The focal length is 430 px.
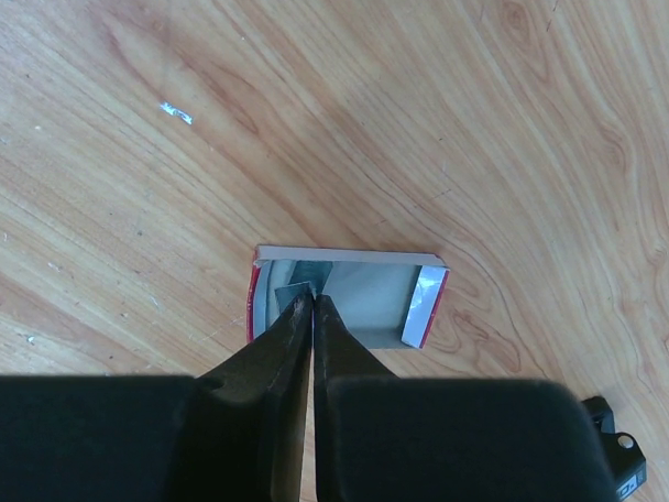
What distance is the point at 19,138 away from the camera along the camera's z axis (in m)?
0.116

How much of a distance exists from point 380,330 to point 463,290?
0.037 m

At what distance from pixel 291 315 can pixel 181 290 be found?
0.051 m

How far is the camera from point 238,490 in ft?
0.160

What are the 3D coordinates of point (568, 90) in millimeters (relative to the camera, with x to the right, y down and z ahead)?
(74, -51, 135)

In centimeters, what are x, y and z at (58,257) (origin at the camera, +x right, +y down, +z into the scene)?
(-8.9, 0.2, 13.6)

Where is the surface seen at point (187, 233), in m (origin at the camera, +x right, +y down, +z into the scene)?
(-0.048, -0.006, 0.139)

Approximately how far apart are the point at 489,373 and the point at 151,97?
17.8 centimetres

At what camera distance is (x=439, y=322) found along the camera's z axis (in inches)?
6.96

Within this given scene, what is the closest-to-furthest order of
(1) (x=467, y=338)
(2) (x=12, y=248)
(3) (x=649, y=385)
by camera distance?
(2) (x=12, y=248) → (1) (x=467, y=338) → (3) (x=649, y=385)

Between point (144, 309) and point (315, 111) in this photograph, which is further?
point (144, 309)

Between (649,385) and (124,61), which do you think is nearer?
(124,61)

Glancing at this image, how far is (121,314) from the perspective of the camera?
0.493 feet

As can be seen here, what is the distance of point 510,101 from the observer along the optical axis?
13.4 cm

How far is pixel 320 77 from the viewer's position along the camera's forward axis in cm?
12.1

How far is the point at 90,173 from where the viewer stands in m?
0.124

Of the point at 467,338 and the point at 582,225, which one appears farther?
the point at 467,338

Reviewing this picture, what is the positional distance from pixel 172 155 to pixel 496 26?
10.1 centimetres

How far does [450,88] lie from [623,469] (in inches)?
7.63

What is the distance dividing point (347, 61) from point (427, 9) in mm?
26

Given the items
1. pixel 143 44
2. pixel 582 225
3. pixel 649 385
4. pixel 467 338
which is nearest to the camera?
pixel 143 44

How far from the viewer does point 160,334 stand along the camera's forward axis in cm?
15.7

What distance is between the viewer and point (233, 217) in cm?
13.9
